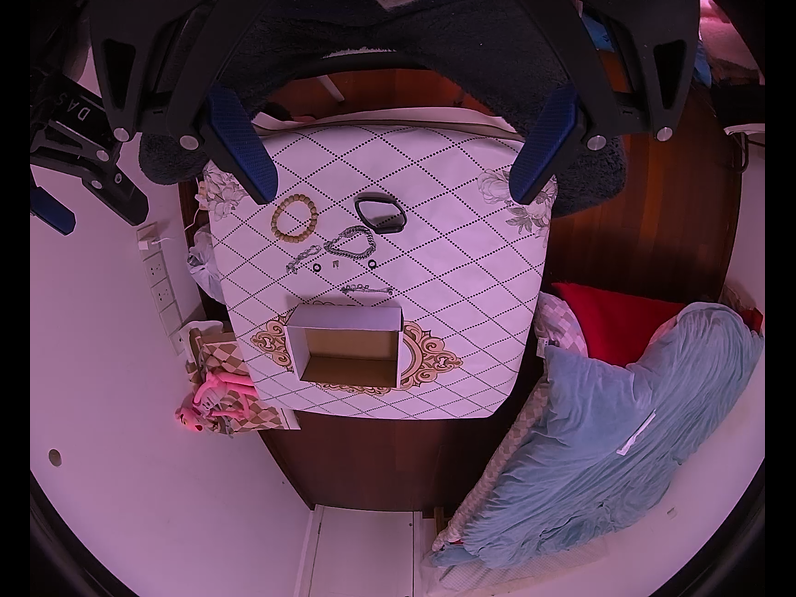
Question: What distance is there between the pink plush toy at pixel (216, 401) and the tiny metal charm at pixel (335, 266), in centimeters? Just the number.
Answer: 78.6

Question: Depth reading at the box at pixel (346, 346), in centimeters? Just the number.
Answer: 49.4

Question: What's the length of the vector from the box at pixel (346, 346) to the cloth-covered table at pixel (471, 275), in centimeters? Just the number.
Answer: 25.1

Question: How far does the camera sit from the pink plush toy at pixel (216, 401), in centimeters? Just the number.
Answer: 79.1

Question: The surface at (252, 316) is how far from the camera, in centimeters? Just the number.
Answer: 47.9

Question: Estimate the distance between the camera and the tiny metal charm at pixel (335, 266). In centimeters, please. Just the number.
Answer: 43.1

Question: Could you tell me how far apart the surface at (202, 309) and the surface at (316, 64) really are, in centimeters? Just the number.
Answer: 93.7

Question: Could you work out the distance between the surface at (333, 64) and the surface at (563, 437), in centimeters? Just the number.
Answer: 80.1

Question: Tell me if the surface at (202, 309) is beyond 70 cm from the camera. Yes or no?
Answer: Yes.

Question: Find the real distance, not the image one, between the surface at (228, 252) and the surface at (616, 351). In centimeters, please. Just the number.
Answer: 82.4

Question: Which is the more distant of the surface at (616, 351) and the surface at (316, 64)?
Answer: surface at (616, 351)

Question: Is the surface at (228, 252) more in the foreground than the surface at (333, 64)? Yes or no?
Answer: No.

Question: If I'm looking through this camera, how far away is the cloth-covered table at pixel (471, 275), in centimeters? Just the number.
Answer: 43.0

